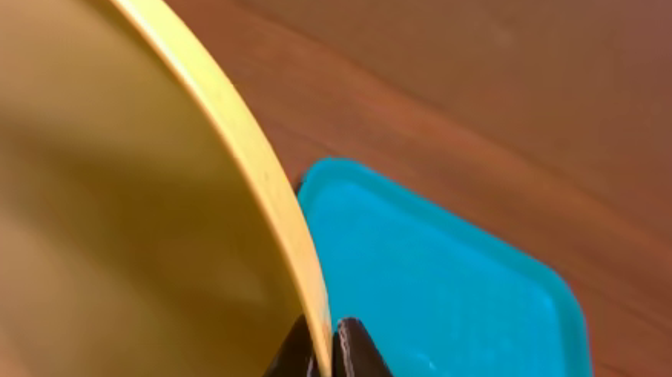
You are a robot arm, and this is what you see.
The depth of point (180, 173) is 9.3 centimetres.
From where the picture was taken, point (370, 66) is about 59.9 centimetres away.
Of point (493, 9) and point (551, 155), the lower depth value goes to point (493, 9).
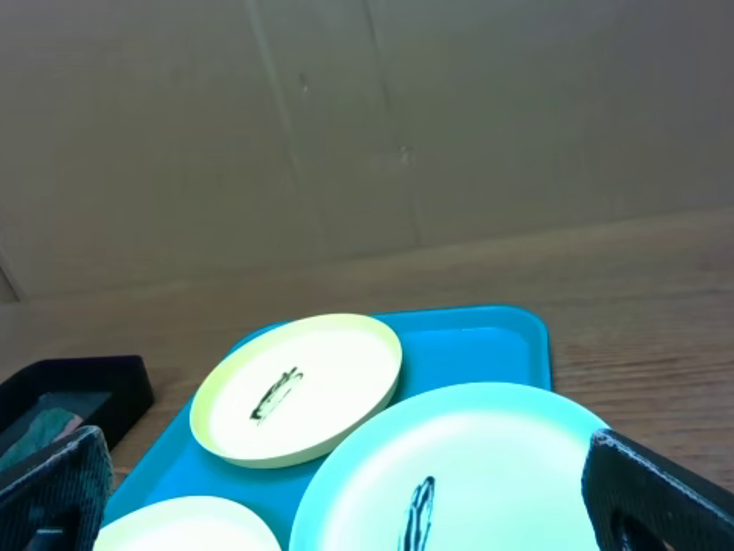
The depth of point (378, 342) is 44.1 centimetres.
From where the picture was taken, point (360, 398) is about 39.3 centimetres away.
Of point (315, 91) and point (115, 166), the lower depth value goes to point (315, 91).
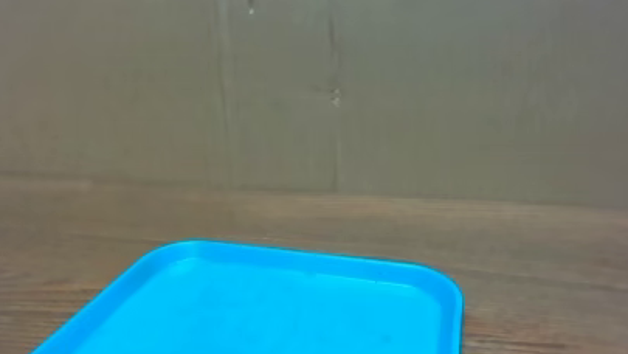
The depth of point (320, 121) is 62.1 centimetres.
From where the picture was taken, point (396, 31) is about 56.2 centimetres away.
Of point (293, 275) and point (452, 191), the lower depth value goes to point (293, 275).
